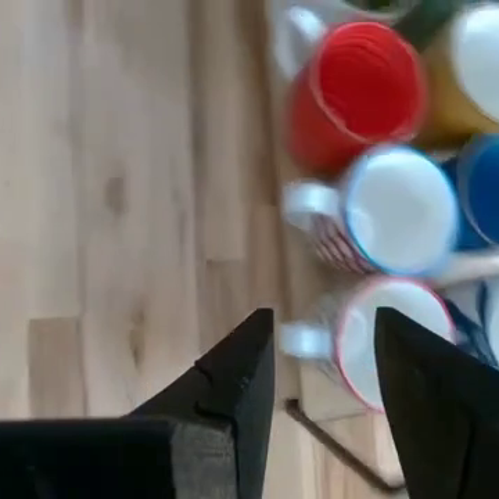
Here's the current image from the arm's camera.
The red mug near (x=356, y=99) width? No need to be exact. Reply in plain English.

The estimated width of the red mug near (x=356, y=99) is 99 millimetres.

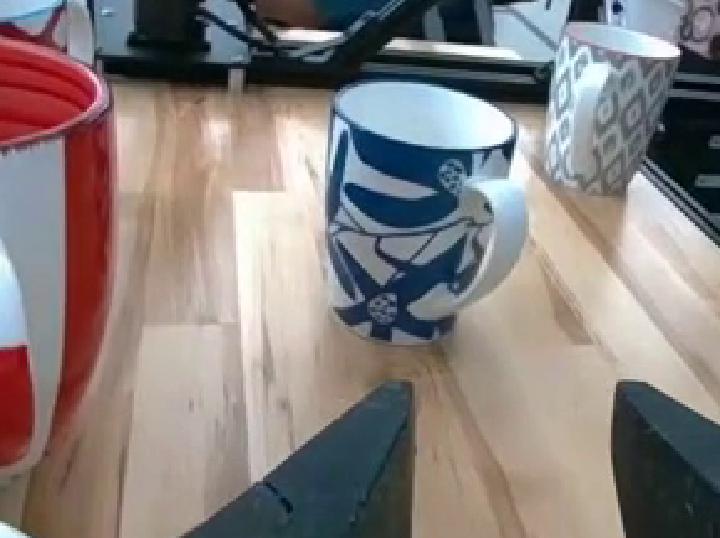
The white mug near (x=614, y=65) width? No need to be exact. Reply in plain English.

The estimated width of the white mug near (x=614, y=65) is 73 millimetres.

